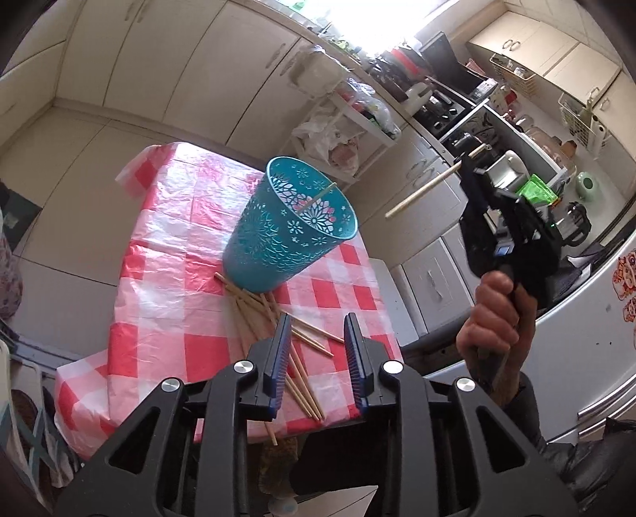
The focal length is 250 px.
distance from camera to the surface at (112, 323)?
about 189 mm
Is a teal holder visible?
yes
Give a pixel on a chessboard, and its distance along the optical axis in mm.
can't see any chessboard
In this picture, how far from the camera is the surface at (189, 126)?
about 975 mm
